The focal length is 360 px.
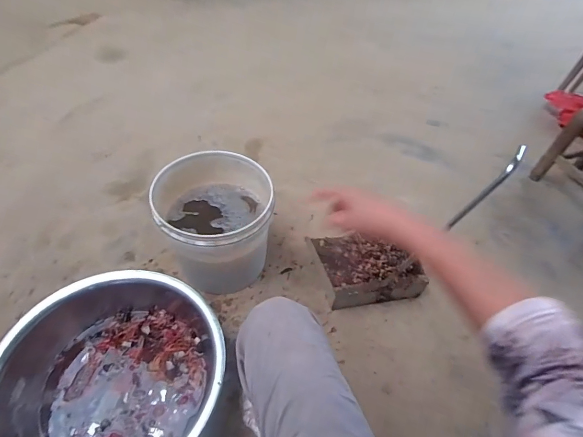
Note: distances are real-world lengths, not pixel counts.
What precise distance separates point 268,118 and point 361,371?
3.642ft

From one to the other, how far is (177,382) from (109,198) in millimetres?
731

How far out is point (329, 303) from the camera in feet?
3.294

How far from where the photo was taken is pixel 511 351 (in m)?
0.306

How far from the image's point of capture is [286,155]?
1457 millimetres

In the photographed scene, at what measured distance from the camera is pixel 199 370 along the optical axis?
83.6 cm

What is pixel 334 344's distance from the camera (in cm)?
94.2

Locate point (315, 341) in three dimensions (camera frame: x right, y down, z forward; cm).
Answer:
(3.4, 16.9, 47.9)

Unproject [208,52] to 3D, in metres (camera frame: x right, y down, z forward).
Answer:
(-0.480, -0.958, 2.162)

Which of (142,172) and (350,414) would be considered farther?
(142,172)

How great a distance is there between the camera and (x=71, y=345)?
87.1 cm

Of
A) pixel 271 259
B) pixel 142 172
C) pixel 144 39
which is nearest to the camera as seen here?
pixel 271 259

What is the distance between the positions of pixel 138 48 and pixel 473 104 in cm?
185.1

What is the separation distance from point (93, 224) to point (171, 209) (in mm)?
385

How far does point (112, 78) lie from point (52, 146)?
536 millimetres

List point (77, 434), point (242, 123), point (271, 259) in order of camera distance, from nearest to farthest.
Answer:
point (77, 434), point (271, 259), point (242, 123)

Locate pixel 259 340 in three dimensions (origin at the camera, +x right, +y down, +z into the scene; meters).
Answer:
(-0.044, 0.169, 0.482)

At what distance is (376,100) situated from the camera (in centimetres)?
158.1

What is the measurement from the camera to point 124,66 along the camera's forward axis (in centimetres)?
188.2

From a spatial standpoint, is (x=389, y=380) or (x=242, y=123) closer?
(x=389, y=380)

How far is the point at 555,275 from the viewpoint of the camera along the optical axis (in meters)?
1.208

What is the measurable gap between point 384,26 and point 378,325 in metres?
2.251

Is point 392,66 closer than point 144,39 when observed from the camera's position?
No
